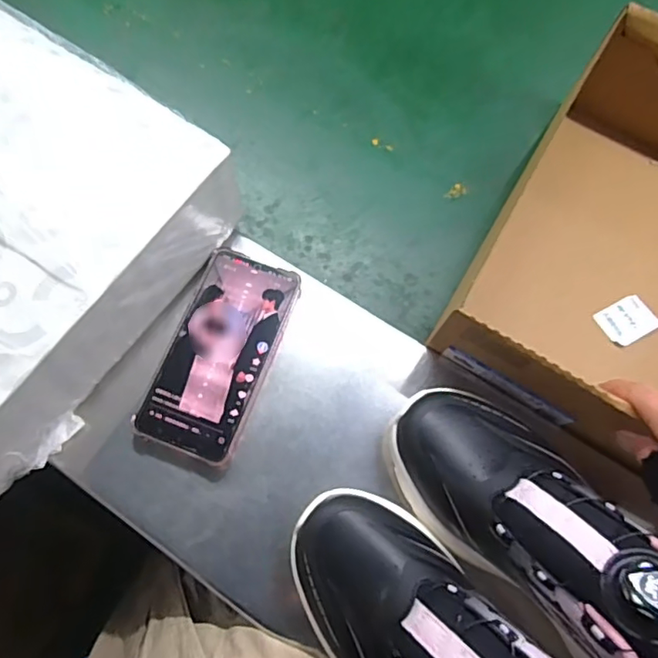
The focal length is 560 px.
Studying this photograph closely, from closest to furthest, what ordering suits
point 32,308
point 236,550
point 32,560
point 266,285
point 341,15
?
point 32,308 → point 236,550 → point 266,285 → point 341,15 → point 32,560

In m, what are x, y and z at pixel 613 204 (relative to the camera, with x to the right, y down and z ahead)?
(0.269, -0.119, 0.535)

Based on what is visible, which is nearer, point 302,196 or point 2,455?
point 2,455

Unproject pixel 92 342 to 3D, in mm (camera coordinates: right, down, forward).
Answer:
(-167, 9, 391)

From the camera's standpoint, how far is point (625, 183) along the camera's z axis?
1.759 ft

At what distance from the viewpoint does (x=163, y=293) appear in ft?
1.425

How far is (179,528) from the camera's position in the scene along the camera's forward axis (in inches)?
16.18

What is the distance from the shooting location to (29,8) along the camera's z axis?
57.1cm

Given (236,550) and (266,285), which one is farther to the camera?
(266,285)

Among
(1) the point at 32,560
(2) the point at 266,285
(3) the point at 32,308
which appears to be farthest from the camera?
(1) the point at 32,560

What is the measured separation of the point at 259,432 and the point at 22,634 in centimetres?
61.5

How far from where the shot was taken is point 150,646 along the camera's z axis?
1.392 feet

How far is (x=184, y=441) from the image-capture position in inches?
16.27

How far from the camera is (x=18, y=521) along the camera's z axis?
2.489 ft

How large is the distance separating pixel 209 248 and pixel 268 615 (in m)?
0.277

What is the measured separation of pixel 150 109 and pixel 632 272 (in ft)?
1.443

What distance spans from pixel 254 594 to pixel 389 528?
0.109 meters

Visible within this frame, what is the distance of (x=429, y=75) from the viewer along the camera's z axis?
57.3 cm

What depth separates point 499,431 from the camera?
1.286ft

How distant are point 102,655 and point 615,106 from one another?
680 millimetres

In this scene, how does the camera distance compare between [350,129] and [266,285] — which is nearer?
[266,285]

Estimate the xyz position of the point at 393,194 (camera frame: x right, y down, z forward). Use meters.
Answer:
(0.062, -0.129, 0.532)

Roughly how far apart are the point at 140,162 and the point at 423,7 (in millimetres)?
388
